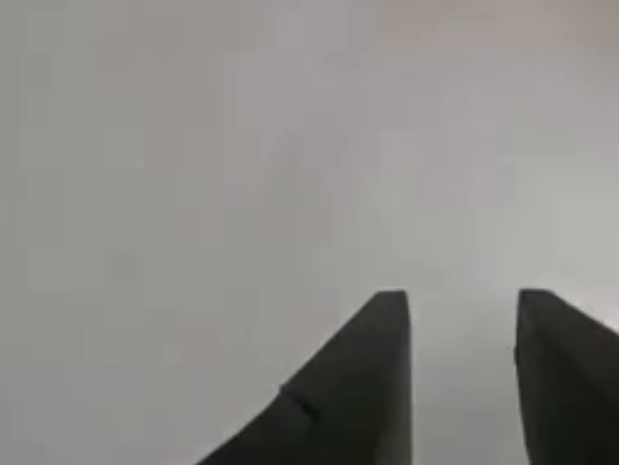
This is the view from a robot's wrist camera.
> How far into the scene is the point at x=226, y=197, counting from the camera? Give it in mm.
241
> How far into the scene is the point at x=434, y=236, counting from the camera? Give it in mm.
224
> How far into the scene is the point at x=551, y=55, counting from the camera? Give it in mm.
226
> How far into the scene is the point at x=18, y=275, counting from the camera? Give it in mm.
251
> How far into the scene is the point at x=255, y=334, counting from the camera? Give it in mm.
231
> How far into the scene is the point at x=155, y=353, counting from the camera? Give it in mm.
237
